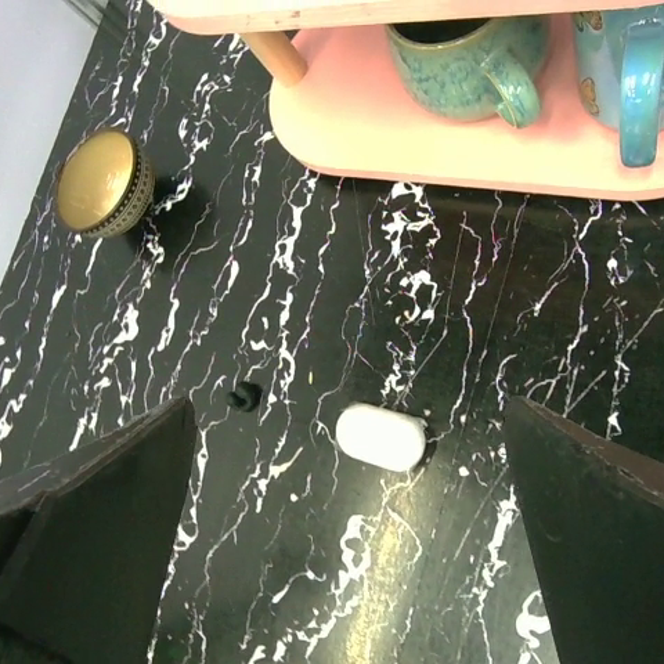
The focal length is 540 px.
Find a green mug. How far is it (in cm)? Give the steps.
Pixel: (471, 69)
Endpoints: (399, 72), (538, 72)
Size in pixels = 538 - 399 = 139 px
Real size ≈ 9.0 cm
Depth = focal length * real size / size in pixels = 540 * 9.0 / 139 = 35.0 cm
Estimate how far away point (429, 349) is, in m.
0.404
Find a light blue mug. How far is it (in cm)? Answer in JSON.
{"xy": [652, 62], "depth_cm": 25.2}
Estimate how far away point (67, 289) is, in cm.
59.8
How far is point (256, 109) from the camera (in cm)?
53.7
